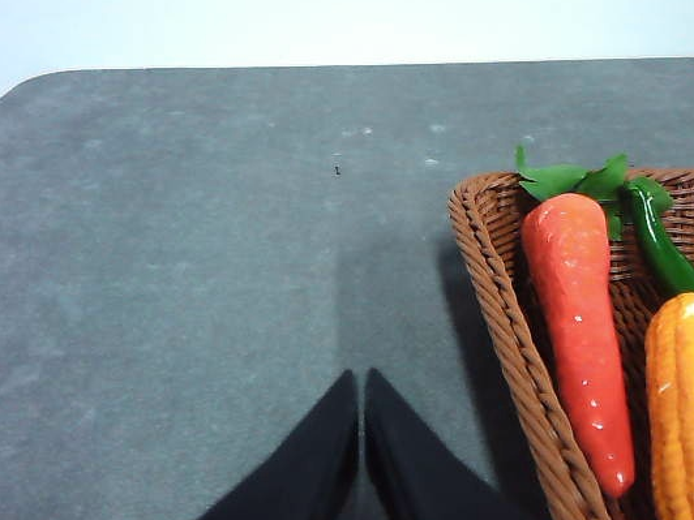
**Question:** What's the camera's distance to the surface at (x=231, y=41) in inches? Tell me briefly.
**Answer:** It's 27.1 inches away.

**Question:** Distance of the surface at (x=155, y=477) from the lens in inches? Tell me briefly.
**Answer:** Looks like 9.8 inches.

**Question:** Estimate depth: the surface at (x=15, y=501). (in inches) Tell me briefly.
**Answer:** 9.5 inches from the camera.

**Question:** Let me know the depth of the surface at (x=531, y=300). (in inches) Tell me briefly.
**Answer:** Depth: 12.1 inches.

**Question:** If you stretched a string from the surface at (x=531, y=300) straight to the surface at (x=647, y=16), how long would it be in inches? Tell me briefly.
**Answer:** Approximately 22.0 inches.

